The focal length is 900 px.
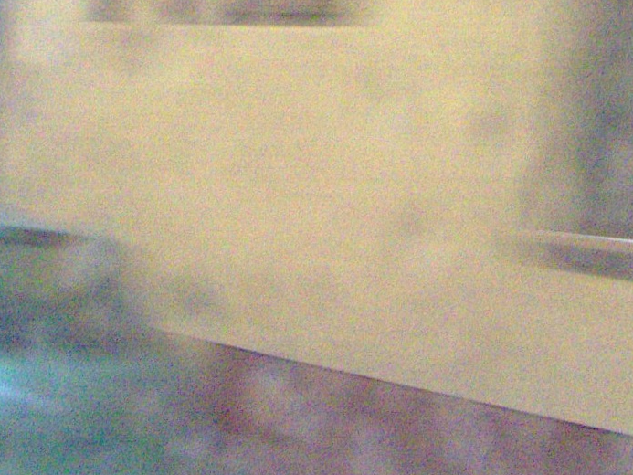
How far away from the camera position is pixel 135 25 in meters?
6.17

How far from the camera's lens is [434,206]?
4991 millimetres

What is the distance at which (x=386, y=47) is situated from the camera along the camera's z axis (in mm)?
5167

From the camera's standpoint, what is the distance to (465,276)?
489 centimetres

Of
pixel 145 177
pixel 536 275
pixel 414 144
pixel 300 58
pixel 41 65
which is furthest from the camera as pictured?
pixel 41 65

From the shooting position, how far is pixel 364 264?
17.0 feet

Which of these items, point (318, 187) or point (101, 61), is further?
point (101, 61)

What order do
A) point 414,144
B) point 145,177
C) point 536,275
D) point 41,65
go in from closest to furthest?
1. point 536,275
2. point 414,144
3. point 145,177
4. point 41,65

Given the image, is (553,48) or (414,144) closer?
(553,48)

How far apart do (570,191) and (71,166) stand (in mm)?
3308

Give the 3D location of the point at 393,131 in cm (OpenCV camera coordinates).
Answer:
(43, -58, 512)

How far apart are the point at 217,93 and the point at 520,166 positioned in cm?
197

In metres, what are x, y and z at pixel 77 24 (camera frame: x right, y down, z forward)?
(-1.66, -1.42, 6.21)

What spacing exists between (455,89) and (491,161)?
0.44 meters

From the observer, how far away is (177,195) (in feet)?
18.8

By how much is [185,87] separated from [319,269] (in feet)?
4.85

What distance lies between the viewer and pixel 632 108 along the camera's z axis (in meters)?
4.77

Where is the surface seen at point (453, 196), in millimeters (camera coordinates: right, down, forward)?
(743, -216, 4939)

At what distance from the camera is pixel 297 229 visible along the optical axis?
17.4 feet

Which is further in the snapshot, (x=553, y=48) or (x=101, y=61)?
(x=101, y=61)

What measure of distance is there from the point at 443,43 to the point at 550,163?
0.88m

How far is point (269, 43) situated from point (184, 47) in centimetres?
63

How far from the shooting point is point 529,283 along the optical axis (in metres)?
4.73
